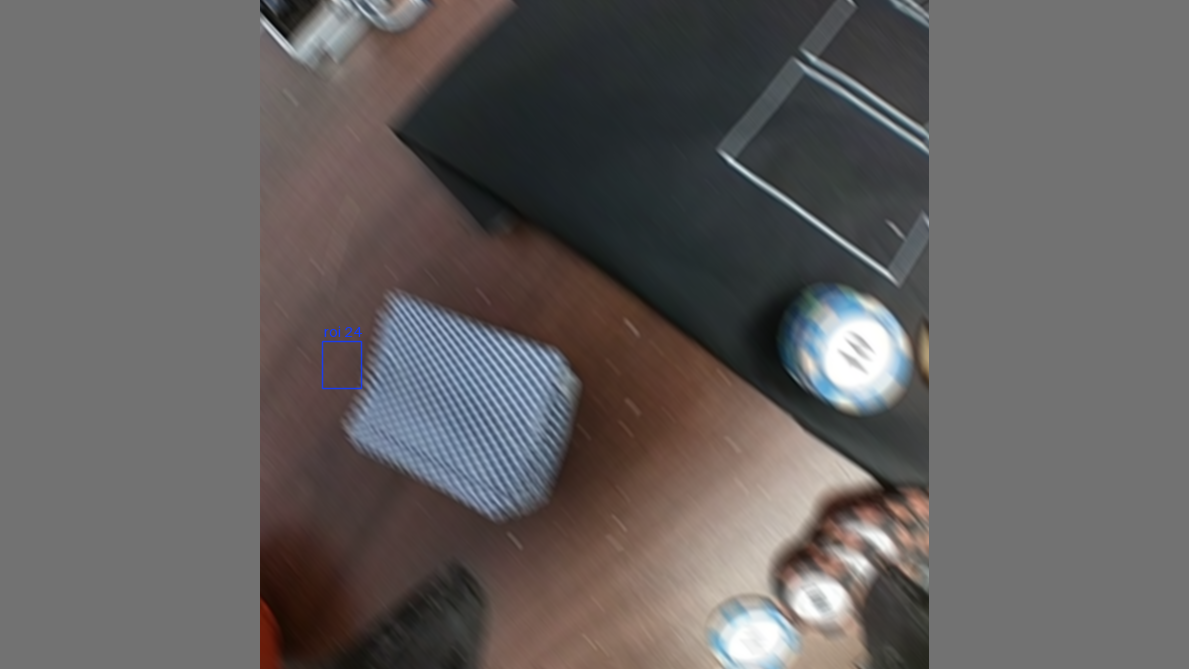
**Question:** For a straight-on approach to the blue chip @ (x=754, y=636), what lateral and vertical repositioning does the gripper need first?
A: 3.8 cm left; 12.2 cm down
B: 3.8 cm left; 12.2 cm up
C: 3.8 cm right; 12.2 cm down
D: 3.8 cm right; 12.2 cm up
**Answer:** C

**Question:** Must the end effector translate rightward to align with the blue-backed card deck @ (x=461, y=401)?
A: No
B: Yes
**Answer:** A

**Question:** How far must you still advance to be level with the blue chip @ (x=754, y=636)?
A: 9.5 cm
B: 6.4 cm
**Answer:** B

